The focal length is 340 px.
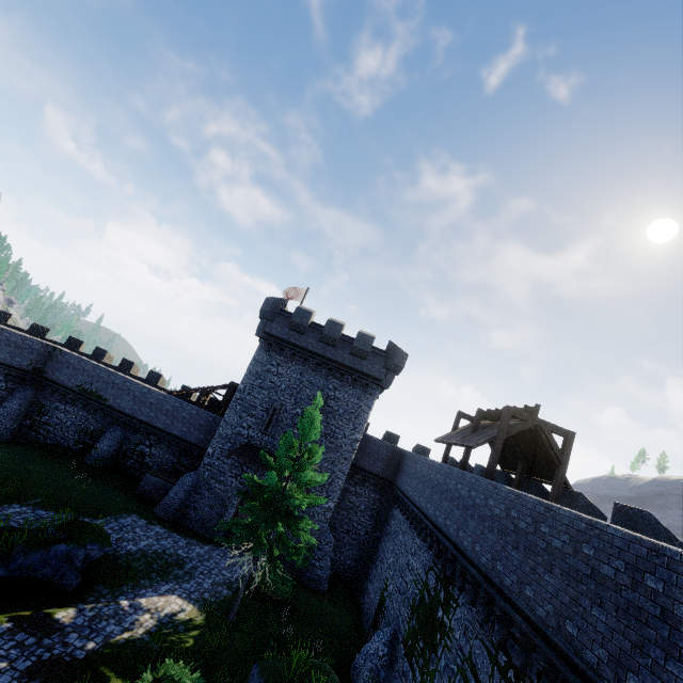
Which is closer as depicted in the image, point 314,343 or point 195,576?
point 195,576

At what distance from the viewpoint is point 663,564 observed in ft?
18.4

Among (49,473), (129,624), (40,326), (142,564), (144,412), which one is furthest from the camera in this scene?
(40,326)

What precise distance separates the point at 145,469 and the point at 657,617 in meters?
30.7

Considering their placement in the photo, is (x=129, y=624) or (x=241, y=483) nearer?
(x=129, y=624)

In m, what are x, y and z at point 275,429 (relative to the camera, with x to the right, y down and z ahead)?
(-4.77, 6.40, 24.81)

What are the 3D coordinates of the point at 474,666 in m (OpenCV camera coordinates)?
(3.82, 9.34, 9.81)

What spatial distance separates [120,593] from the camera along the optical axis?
46.9 feet

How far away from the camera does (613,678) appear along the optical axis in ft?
18.5

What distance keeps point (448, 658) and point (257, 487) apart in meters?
9.93

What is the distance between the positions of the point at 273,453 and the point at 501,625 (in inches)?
699

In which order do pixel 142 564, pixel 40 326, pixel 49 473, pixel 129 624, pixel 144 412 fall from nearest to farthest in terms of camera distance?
pixel 129 624
pixel 142 564
pixel 49 473
pixel 144 412
pixel 40 326

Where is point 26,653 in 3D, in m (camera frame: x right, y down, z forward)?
(-9.47, 9.38, 10.26)

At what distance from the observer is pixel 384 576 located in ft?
68.3

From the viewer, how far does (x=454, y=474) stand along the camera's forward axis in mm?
15414

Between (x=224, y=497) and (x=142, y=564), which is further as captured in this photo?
(x=224, y=497)

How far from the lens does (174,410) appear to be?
28000 millimetres

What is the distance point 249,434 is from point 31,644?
14632 millimetres

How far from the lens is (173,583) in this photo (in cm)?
1655

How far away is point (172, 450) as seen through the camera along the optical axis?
2773cm

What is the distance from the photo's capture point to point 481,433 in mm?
16484

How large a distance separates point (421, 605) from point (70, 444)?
28.6 metres

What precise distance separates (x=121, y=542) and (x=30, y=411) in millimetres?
18162
